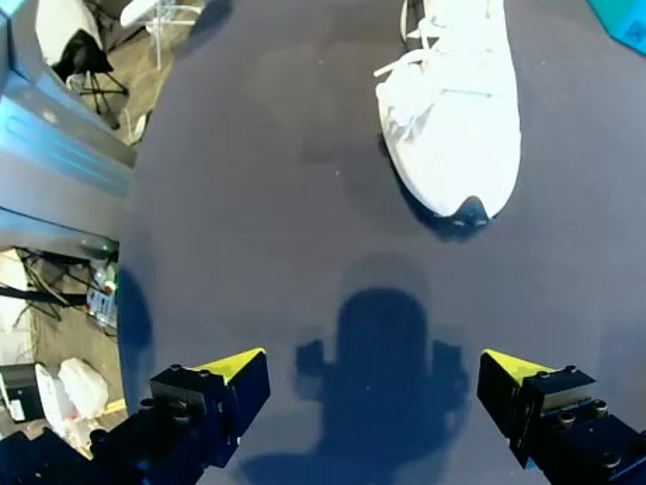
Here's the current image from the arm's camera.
Check if the white shoe located at (x=454, y=86) is closer to camera than point (x=173, y=357). True or false?
Answer:
True
depth from camera for point (x=267, y=429)
In inches, please.
Answer:
8.6
Could you tell me how far apart point (x=267, y=429) and point (x=299, y=340) really are? In inches, please.
Answer:
3.6
How far are the white shoe located at (x=454, y=86) and point (x=292, y=363) from each other? In inches, please.
Answer:
9.2
Determine whether point (x=452, y=405) is positioned at a distance of less than 3 in from the camera. True or false?
Answer:
False
I wonder if point (x=308, y=23) is further away from the camera than point (x=299, y=340). True or false?
Answer:
True
Check: point (x=292, y=363) nearer than 20 in to camera? True or false?
Answer:
True
